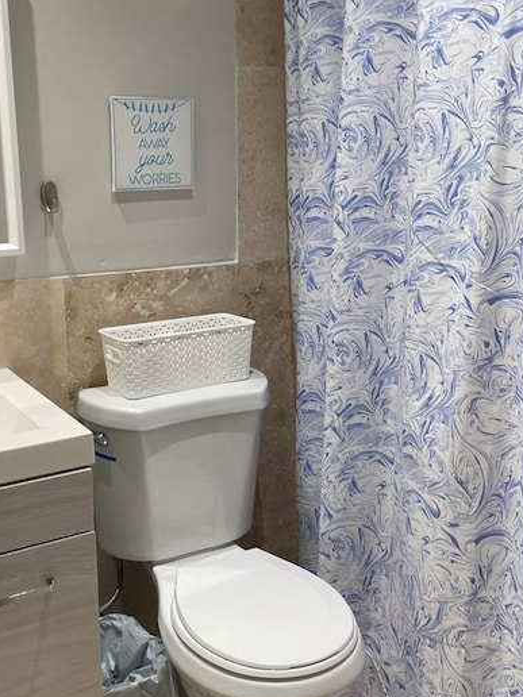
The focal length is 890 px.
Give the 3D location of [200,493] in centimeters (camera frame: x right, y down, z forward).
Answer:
(-14, 33, 206)

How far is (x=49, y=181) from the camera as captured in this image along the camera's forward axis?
1976mm

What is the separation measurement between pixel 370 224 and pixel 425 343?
345 mm

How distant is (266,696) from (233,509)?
54 centimetres

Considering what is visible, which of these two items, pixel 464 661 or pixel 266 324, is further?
pixel 266 324

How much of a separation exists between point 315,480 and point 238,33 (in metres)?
1.14

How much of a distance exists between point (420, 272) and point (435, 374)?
211 millimetres

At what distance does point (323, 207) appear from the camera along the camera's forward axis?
217cm

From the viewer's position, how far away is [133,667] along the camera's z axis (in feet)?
6.62

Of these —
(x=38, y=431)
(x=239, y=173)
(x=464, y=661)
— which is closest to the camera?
(x=38, y=431)

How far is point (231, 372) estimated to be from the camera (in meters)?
2.09

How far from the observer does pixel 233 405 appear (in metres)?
2.03

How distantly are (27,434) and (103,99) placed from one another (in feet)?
2.73

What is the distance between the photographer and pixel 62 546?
164 centimetres

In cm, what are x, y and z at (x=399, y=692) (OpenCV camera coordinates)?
(33, 82, 216)

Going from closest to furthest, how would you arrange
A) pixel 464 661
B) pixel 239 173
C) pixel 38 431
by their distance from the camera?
pixel 38 431 < pixel 464 661 < pixel 239 173

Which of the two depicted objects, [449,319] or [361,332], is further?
[361,332]

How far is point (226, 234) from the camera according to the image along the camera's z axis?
2247 mm

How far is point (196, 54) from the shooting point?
2114 mm

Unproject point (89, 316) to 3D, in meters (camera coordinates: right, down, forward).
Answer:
(-0.40, -0.07, 2.08)

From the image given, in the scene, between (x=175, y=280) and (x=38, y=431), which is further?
(x=175, y=280)

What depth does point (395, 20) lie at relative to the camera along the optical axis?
1.90m

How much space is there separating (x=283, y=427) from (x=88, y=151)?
0.89 m
